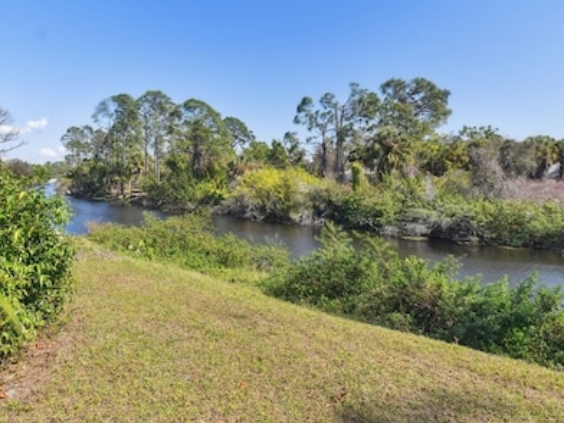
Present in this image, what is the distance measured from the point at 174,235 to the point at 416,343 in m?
7.91

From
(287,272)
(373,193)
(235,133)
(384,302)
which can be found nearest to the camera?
(384,302)

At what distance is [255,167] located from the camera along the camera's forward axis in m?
31.9

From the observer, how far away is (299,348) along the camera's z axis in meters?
4.07

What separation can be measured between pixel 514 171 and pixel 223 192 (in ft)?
66.6

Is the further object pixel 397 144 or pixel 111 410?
pixel 397 144

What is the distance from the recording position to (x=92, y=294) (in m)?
5.43

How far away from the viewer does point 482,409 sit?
320 cm

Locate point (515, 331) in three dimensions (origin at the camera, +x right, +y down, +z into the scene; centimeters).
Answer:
(299, 153, 542)

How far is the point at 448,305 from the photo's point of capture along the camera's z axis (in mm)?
5867

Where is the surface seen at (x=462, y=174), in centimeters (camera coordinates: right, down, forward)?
(1032, -216, 2366)

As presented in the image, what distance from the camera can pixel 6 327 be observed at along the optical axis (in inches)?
119

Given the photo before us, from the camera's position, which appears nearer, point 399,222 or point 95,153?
point 399,222

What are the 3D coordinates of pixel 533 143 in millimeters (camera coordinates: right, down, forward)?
(17911, -4967, 29680)

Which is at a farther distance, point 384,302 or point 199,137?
point 199,137

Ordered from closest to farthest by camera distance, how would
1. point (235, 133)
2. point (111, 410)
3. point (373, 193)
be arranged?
point (111, 410)
point (373, 193)
point (235, 133)

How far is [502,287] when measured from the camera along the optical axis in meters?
6.01

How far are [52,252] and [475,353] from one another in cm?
444

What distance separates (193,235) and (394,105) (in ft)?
92.5

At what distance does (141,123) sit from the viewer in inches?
1556

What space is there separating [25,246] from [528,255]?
17522 mm

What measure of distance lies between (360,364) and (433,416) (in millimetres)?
870

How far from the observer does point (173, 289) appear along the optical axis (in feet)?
20.1
